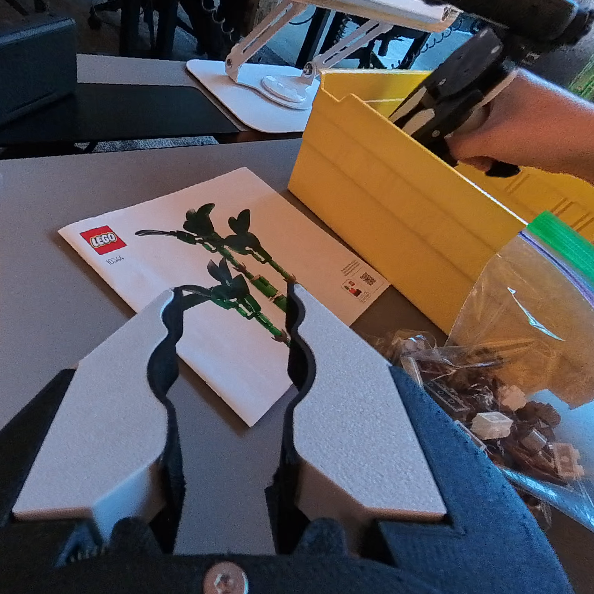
From where the camera stands, is the point at 467,409 or the point at 100,13 closer?
The point at 467,409.
Measure the straight-line distance from the point at 250,45 to the point at 378,387.
47.6 centimeters.
From the camera's viewpoint, is the point at 250,45 closer in than the point at 296,33?
Yes.
Tell me the distance from the viewpoint to the point at 568,565.
23.2 centimeters.
Is the point at 378,387 further back in the scene than the point at 166,240?
No.
how far is it the point at 296,33 to the point at 568,565
393.7 centimeters.
